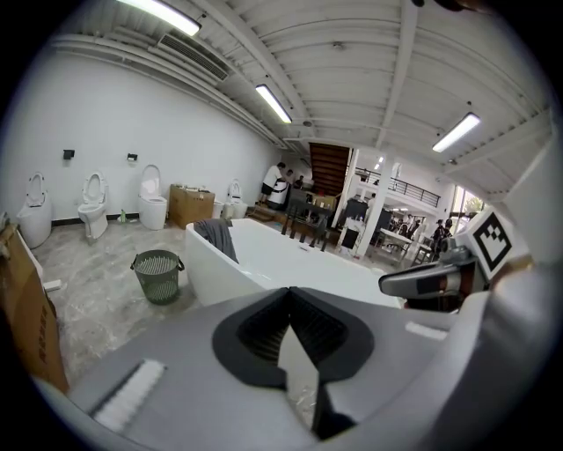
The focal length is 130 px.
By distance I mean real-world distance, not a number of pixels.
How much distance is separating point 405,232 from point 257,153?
513.8cm

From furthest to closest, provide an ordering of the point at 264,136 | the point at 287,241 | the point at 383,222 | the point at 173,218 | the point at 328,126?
1. the point at 264,136
2. the point at 383,222
3. the point at 328,126
4. the point at 173,218
5. the point at 287,241

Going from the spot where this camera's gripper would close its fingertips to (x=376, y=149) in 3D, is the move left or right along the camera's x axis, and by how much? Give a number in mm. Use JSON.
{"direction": "right", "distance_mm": 2245}

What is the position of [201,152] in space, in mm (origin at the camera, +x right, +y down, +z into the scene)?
(-1771, -1503, 2318)

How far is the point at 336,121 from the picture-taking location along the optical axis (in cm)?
253.2

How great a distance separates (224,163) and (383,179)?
392.7 cm

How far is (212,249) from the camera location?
664mm

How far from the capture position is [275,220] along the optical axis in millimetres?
3964

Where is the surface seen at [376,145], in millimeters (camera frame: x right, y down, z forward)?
(2161, -1849, 2486)

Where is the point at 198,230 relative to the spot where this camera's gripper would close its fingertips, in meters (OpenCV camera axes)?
(-0.667, -0.006, 0.791)

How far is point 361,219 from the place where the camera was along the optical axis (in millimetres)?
2820

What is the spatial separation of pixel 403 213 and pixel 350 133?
704.2cm

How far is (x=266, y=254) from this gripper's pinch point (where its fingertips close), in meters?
1.183

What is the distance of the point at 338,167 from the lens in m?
4.084

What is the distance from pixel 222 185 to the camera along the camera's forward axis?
311.0 centimetres

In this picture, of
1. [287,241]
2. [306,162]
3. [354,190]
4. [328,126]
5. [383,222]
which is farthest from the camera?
[306,162]

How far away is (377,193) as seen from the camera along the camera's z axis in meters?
2.799

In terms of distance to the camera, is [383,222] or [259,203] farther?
[259,203]

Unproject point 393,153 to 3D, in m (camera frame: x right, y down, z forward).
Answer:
(2.709, -1.763, 2.528)

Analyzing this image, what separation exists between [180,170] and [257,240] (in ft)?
7.438

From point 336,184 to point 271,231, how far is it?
14.057 feet

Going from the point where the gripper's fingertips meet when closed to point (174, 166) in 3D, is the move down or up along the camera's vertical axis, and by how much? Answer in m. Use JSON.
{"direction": "up", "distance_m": 1.135}

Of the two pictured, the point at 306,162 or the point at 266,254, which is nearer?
the point at 266,254

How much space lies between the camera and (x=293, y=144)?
13.182 ft

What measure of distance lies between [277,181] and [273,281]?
11.905 feet

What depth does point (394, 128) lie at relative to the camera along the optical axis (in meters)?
1.780

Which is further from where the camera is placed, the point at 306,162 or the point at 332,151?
the point at 306,162
